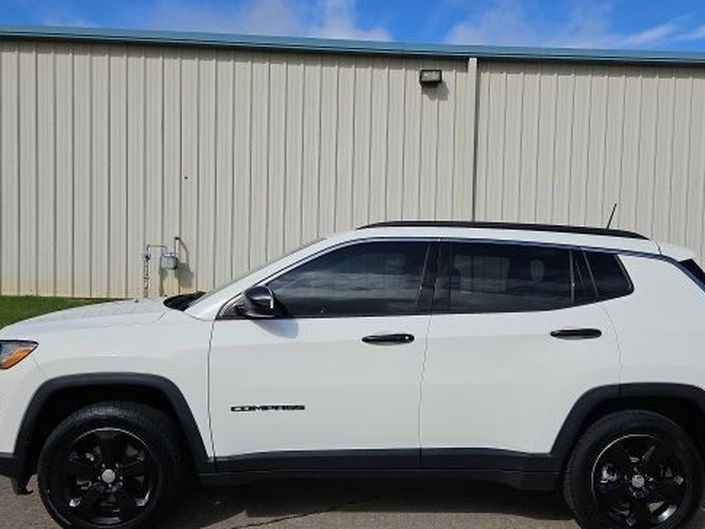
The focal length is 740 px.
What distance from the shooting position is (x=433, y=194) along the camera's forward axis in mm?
12513

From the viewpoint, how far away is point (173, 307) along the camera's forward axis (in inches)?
176

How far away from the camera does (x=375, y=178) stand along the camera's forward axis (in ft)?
40.9

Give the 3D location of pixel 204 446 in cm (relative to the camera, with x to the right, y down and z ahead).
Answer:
(-81, 100, 406)

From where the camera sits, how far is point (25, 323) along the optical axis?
437cm

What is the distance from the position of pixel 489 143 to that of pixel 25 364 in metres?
9.71

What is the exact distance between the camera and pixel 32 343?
409cm

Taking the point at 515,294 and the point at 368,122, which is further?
the point at 368,122

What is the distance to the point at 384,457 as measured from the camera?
4064 mm

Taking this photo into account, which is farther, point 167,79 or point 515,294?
point 167,79

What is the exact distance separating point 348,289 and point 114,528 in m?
1.82

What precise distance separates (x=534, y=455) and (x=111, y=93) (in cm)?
1044

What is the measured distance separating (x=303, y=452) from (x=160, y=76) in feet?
32.0

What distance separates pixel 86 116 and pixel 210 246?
2.90 metres

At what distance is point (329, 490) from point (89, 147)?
9.29 meters

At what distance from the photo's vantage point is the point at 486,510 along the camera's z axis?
453 centimetres

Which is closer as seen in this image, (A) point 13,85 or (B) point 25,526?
(B) point 25,526

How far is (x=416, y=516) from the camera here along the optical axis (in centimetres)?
442

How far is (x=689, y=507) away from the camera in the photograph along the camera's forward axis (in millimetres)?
4042

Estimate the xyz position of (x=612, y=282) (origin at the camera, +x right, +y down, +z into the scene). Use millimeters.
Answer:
(1494, 104, 4193)

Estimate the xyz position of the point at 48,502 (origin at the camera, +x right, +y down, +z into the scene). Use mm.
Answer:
(-1645, 1289, 4030)
